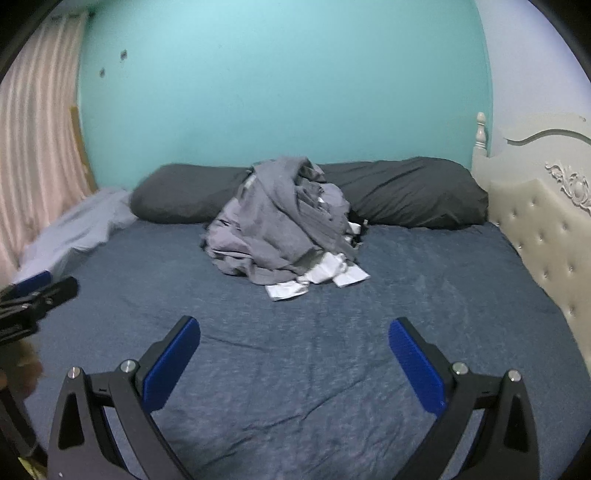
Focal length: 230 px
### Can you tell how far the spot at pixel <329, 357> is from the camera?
0.444 metres

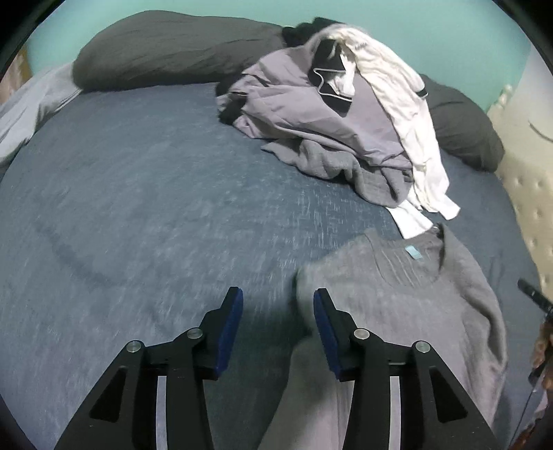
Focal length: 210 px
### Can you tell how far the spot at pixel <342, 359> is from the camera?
0.068 metres

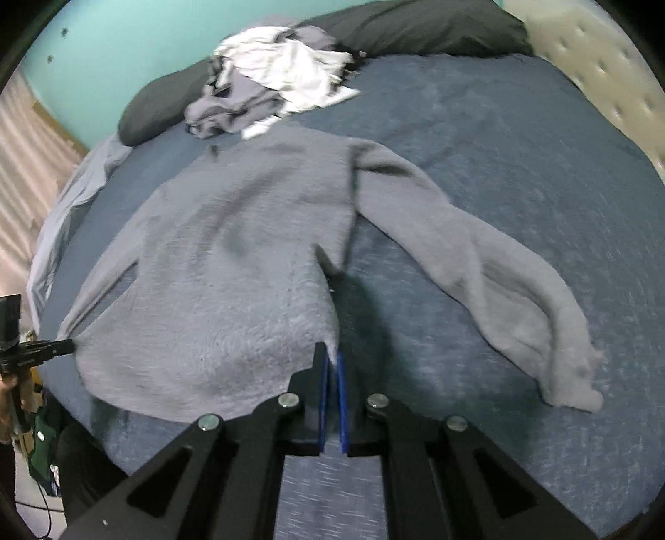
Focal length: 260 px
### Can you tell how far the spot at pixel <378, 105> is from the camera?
0.425 metres

